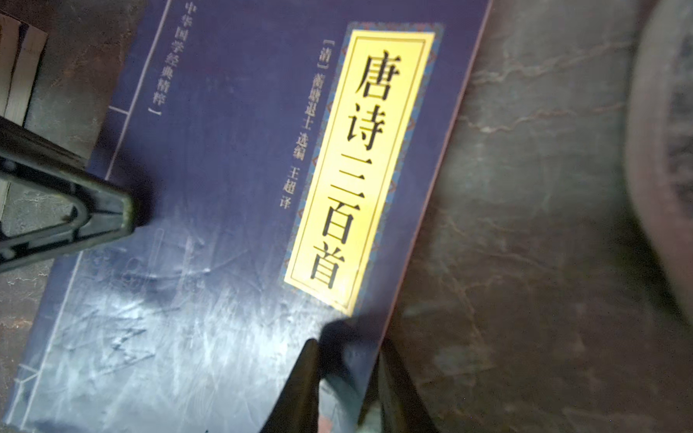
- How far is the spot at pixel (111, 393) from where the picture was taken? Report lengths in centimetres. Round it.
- I'd estimate 13 centimetres.
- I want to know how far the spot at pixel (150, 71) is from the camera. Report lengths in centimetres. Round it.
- About 14 centimetres.
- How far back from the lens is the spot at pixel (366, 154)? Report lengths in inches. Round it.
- Depth: 4 inches.
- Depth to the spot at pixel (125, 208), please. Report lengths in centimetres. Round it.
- 10 centimetres from the camera.
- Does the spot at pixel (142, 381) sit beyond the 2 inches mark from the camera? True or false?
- true
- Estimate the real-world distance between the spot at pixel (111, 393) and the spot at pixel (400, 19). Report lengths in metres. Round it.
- The distance is about 0.20 metres.
